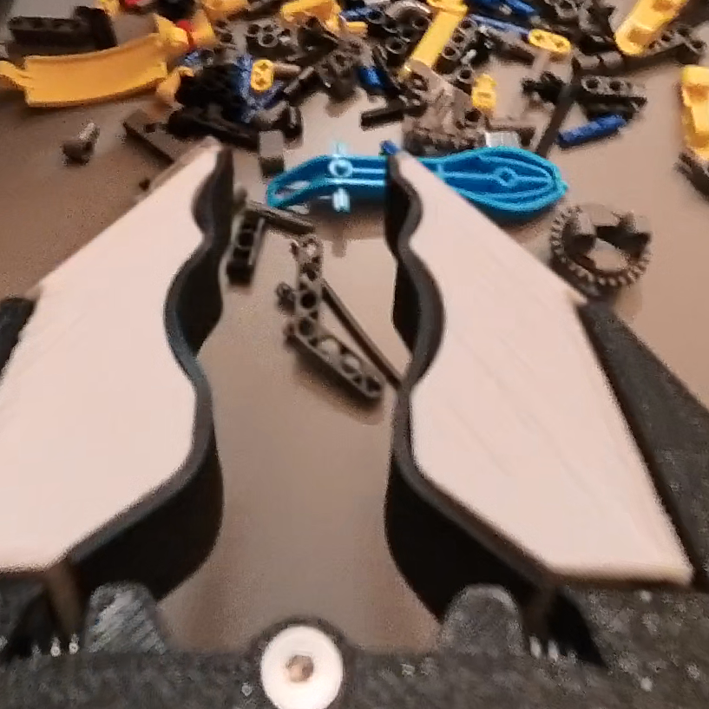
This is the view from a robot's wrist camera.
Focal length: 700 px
The camera depth at the point at (299, 692) is 58 millimetres.
The z-distance from the camera to the black angled beam seen at (314, 325) is 202 millimetres.
The camera sees the point at (298, 679) at a depth of 62 millimetres.
Relative to the camera, the point at (507, 458) sits at a depth of 77 millimetres.
